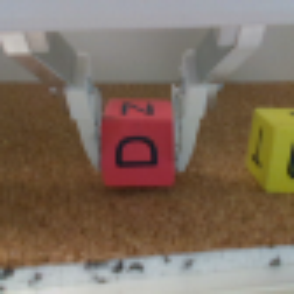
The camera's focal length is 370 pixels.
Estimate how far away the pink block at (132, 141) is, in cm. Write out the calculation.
Real size ≈ 3.3 cm
Endpoints: (103, 141), (173, 141)
Apparent size = 173 - 103 = 70 px
Depth = focal length * real size / apparent size = 370 * 3.3 / 70 = 17.4 cm
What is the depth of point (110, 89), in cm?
39.2
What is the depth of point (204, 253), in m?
0.149
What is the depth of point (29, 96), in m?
0.348
